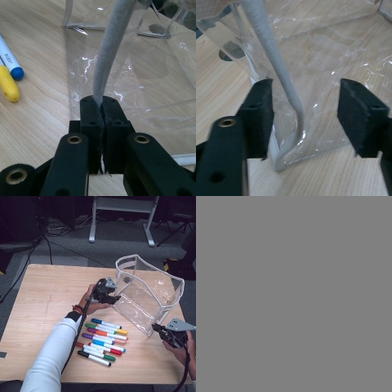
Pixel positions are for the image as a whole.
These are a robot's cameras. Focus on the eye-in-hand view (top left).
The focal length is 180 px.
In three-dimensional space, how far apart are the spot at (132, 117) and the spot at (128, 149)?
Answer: 14.5 cm
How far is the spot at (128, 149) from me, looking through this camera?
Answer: 7.2 cm
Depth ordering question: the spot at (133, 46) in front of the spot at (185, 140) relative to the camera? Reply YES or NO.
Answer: NO
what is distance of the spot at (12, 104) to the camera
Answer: 18.4 cm
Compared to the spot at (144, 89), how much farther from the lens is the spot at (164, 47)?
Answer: 8.7 cm
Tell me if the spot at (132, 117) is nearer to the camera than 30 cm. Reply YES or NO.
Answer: YES
